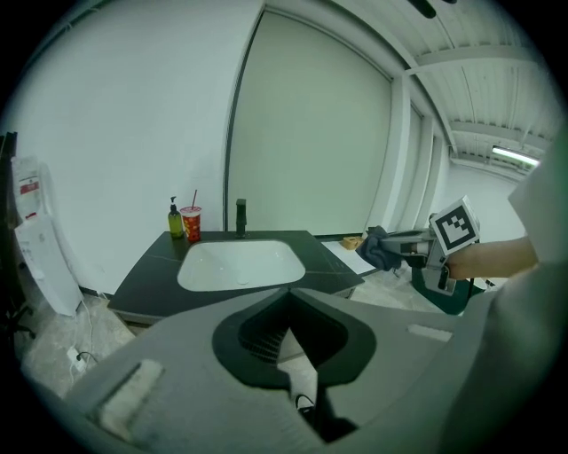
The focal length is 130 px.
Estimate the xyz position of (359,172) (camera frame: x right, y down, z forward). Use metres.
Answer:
(0.722, -0.500, 1.158)

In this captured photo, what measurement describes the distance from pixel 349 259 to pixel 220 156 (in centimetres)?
131.5

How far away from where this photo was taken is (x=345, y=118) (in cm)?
89.6

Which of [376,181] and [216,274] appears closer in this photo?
[216,274]

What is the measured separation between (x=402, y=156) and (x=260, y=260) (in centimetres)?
170.7

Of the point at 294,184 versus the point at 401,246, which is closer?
the point at 401,246

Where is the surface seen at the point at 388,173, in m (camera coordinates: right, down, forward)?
(1.108, -0.545, 1.185)

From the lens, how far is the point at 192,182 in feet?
1.903

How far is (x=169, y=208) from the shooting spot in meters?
0.574

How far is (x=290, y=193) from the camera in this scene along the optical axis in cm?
102.6

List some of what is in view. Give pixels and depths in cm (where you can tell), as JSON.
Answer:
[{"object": "sheet", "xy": [29, 191]}, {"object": "red cup", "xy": [190, 223], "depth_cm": 48.1}]

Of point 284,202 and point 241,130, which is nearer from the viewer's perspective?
point 241,130

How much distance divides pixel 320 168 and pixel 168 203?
106.5cm

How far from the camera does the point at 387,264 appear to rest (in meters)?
0.244

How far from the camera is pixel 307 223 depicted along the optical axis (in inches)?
47.00

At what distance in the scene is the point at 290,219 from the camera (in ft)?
3.666

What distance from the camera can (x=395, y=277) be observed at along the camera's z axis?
1.511 meters

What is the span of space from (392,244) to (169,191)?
2.955ft
